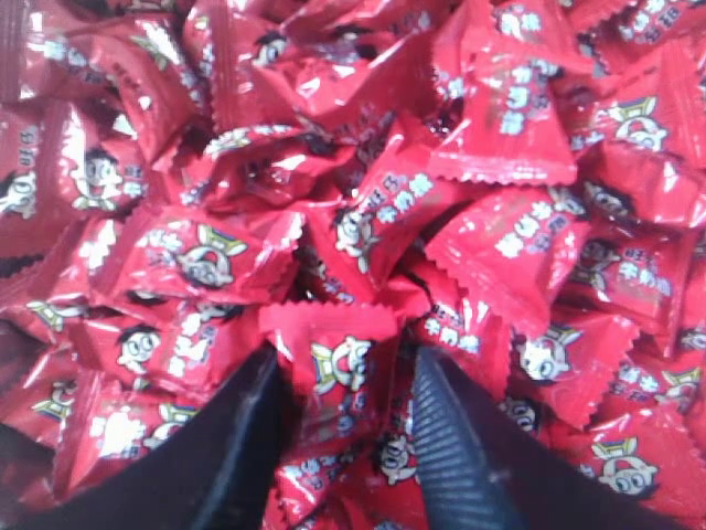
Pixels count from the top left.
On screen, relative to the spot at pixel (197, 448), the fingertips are higher.
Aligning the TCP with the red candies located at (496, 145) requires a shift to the right.
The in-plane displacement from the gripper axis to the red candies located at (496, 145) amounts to 0.032 meters to the right and 0.051 meters up.
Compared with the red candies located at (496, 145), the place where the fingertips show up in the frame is lower.
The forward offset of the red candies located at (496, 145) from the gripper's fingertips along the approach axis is 0.014 meters.
